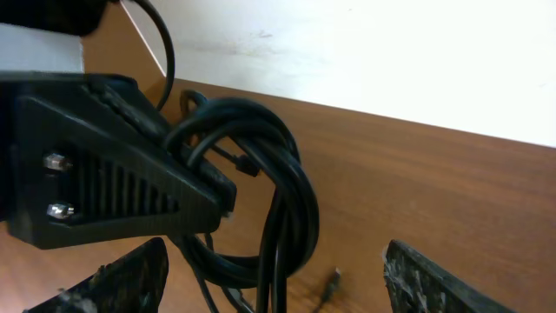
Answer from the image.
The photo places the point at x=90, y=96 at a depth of 111 millimeters.
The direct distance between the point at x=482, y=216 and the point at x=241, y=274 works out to 443 millimeters.
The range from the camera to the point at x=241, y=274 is 122 millimeters.
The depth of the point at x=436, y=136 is 545 millimeters.
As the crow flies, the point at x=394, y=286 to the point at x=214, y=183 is 72 millimeters.
